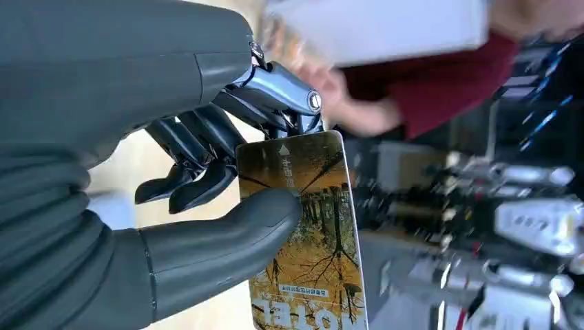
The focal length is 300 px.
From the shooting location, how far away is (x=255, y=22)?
1.263ft

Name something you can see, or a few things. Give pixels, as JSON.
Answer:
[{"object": "autumn-tree printed hotel card", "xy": [306, 227]}]
